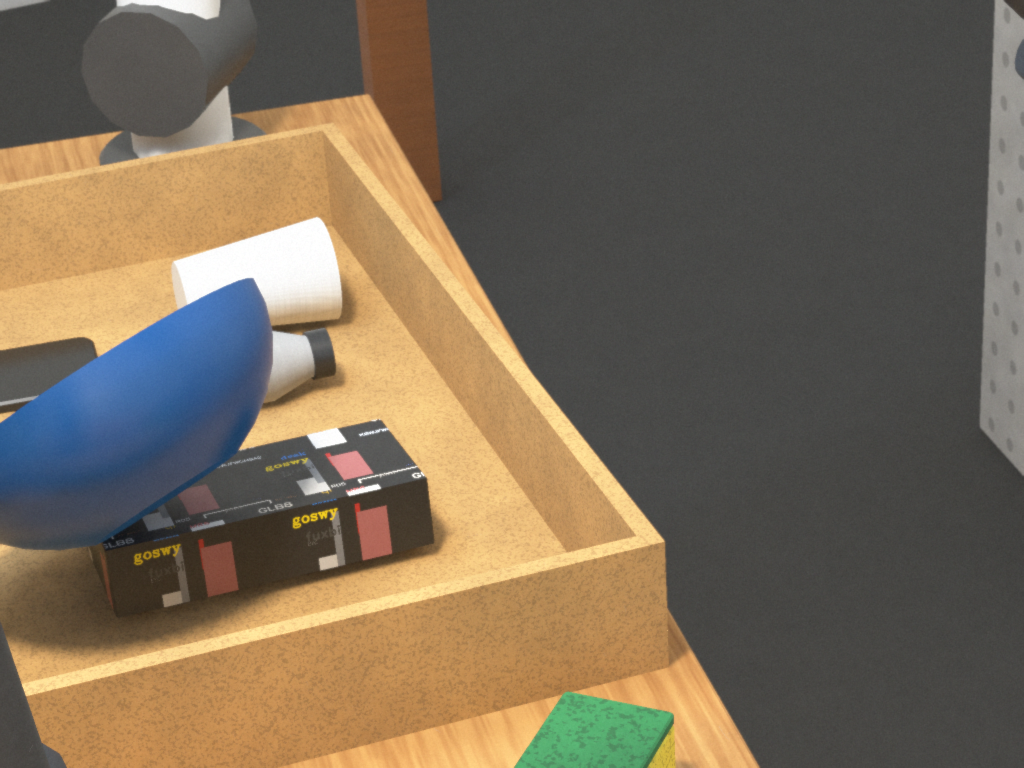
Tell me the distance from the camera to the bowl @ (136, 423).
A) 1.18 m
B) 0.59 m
A

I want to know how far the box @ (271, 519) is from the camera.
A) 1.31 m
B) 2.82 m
A

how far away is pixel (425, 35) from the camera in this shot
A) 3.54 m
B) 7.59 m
A

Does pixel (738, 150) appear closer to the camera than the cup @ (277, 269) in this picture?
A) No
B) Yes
A

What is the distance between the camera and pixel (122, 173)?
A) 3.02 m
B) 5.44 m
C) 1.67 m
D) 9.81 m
C

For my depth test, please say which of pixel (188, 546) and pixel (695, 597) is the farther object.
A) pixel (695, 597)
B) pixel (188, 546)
A

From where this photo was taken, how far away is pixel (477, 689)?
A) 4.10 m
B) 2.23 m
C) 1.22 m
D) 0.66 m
C

